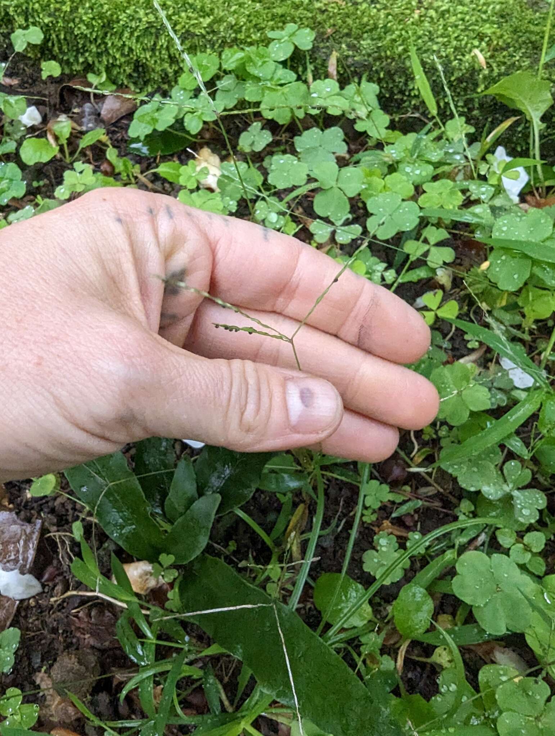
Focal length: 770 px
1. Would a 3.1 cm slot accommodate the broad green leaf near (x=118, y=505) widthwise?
Yes.
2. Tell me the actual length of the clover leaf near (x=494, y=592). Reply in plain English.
The overall length of the clover leaf near (x=494, y=592) works out to 2.9 cm.
